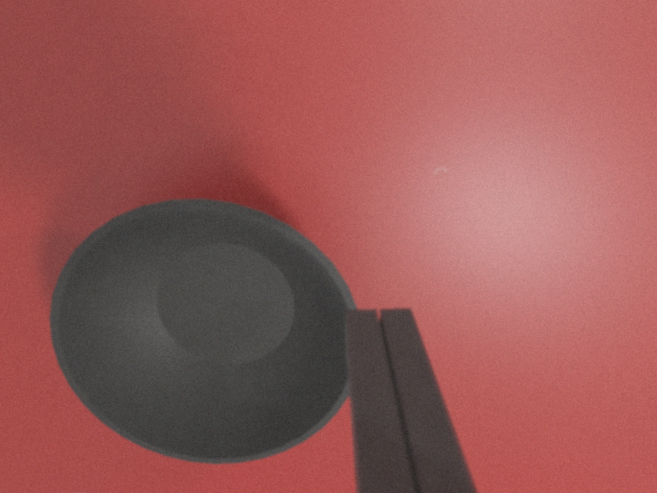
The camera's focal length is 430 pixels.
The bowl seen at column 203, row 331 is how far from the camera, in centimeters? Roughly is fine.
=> 18 centimeters, roughly.
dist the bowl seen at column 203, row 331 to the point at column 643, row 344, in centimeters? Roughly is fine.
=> I'd say 20 centimeters.
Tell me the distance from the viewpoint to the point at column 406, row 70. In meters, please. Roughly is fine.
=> Its depth is about 0.15 meters.
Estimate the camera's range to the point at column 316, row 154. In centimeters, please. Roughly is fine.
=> Approximately 16 centimeters.
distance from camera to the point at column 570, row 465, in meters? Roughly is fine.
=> Approximately 0.22 meters.
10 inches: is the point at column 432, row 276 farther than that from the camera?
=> No
